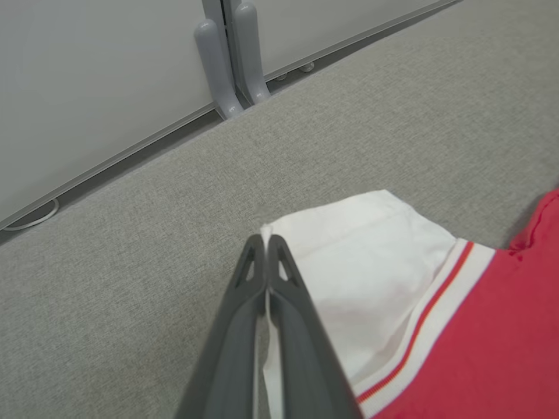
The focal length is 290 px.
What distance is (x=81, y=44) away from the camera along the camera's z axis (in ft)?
1.188

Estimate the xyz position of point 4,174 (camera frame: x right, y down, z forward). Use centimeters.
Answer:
(-43.6, -5.6, 43.0)

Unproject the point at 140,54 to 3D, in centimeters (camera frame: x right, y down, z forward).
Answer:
(-20.4, -22.8, 41.9)

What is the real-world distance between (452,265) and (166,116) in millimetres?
515

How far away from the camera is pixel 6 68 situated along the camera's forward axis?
1.086ft

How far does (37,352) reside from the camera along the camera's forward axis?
0.530ft

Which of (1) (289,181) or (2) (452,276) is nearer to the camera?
(2) (452,276)

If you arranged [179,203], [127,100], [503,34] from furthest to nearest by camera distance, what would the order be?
[127,100] → [503,34] → [179,203]

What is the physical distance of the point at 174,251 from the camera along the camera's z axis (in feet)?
0.601

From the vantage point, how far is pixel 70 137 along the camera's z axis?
451mm

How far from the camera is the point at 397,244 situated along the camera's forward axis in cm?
14.9

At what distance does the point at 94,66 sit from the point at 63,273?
1.119ft

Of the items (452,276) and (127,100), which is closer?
(452,276)

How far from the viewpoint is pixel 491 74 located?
237mm

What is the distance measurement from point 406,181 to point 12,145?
0.533 metres

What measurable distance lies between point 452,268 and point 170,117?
518 millimetres

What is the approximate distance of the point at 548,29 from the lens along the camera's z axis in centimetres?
26.5

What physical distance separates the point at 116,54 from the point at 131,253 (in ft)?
1.161

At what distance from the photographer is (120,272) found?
0.591ft

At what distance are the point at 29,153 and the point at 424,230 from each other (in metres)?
0.555

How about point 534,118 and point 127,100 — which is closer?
point 534,118

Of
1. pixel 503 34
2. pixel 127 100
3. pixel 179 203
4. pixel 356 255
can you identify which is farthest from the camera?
pixel 127 100

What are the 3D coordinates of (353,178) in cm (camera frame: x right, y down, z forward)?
(5.1, -2.1, 19.9)
